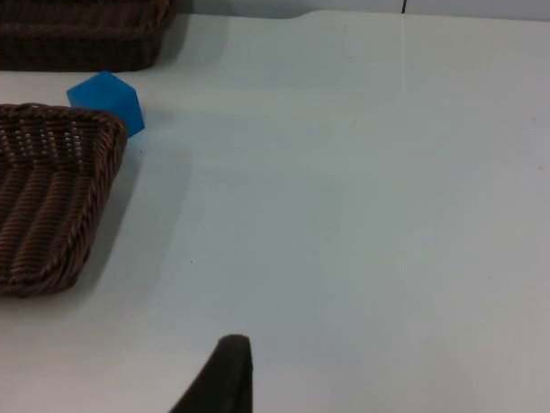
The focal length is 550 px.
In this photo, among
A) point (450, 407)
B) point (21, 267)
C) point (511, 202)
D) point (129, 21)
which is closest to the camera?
point (450, 407)

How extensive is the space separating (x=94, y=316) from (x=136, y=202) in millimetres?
123

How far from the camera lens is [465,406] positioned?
1.265ft

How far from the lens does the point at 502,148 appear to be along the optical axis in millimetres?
559

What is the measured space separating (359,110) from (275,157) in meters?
0.117

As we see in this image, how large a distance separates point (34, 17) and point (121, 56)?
16.6cm

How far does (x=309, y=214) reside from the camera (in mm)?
505

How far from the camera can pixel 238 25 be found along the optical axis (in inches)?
28.27

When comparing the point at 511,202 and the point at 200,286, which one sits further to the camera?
the point at 511,202

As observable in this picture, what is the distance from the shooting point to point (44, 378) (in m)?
0.404

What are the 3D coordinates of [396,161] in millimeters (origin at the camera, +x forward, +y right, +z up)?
(549, 121, 45)

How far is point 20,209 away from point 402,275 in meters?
0.341

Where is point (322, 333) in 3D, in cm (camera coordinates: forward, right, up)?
(42.4, 3.7, -9.9)

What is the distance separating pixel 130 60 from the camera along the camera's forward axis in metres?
0.633

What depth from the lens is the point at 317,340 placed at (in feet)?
1.379

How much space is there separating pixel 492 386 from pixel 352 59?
1.357 ft

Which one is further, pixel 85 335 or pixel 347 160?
pixel 347 160

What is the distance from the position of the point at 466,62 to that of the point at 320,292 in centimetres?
37.1

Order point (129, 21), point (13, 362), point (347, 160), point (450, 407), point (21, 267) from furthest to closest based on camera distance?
1. point (129, 21)
2. point (347, 160)
3. point (21, 267)
4. point (13, 362)
5. point (450, 407)

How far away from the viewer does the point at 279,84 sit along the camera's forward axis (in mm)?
635

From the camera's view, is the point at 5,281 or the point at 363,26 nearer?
the point at 5,281

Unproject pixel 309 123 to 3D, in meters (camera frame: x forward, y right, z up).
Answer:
(0.590, 0.037, 0.089)

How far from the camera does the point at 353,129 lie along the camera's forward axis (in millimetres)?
583
